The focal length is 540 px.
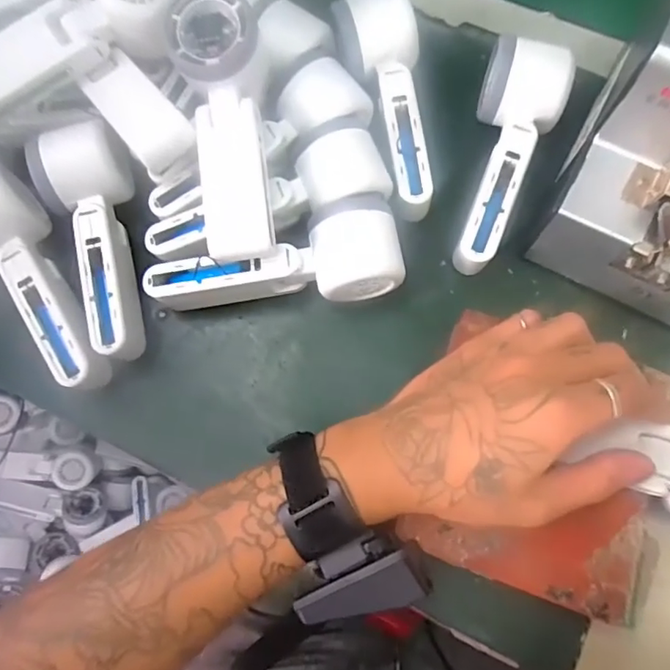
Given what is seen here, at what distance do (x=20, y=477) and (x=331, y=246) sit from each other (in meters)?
0.63

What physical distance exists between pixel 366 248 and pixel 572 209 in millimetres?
125

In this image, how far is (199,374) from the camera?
37.0 centimetres

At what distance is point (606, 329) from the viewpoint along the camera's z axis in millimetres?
364

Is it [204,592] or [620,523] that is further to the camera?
[620,523]

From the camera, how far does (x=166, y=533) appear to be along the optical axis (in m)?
0.28

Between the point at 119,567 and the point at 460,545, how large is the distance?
0.18 metres

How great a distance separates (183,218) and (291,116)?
0.10 m

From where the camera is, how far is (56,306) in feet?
1.14

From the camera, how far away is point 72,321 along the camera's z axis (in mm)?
351

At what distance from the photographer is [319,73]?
359mm

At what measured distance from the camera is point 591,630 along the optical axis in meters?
0.33

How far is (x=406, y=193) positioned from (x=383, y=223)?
0.089 feet

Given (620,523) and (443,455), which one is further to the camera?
(620,523)

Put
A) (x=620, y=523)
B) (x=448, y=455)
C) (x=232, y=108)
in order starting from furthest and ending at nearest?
(x=232, y=108) > (x=620, y=523) > (x=448, y=455)

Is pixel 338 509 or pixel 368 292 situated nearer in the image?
pixel 338 509

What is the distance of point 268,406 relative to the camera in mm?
365

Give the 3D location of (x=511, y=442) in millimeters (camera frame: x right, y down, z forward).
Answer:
(83, 50, 254)

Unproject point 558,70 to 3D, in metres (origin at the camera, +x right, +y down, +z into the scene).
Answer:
(0.147, -0.174, 0.349)

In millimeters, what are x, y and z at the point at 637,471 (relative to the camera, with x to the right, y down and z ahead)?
(154, 69, 275)

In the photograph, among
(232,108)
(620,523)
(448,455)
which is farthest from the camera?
(232,108)

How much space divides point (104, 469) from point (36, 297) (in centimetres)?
51.6

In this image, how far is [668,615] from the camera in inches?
12.80
